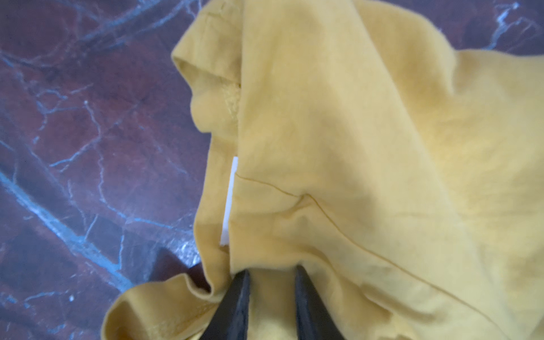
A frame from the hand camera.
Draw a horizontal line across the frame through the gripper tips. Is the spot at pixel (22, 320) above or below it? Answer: Below
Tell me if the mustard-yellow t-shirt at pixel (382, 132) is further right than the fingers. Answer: Yes
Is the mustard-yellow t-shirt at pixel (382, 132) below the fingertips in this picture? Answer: No
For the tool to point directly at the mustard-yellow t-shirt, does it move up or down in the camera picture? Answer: Up
